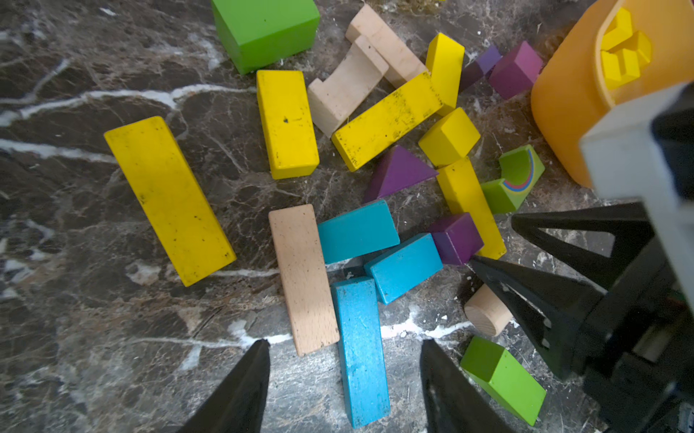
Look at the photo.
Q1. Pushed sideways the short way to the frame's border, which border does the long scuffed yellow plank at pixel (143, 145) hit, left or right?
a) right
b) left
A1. b

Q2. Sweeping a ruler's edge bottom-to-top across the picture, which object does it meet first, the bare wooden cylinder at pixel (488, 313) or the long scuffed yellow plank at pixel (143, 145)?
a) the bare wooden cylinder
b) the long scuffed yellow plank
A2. a

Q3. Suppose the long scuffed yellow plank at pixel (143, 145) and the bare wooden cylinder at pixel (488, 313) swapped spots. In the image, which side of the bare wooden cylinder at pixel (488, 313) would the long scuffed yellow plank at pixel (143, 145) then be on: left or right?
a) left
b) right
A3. b

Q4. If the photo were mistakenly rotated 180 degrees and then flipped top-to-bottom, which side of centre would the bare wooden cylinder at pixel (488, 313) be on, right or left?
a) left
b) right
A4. a

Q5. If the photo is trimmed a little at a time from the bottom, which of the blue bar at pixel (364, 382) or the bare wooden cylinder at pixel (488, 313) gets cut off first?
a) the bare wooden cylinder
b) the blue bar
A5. b

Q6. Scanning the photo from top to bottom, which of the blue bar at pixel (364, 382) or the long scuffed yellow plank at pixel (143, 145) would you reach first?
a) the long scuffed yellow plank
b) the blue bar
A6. a

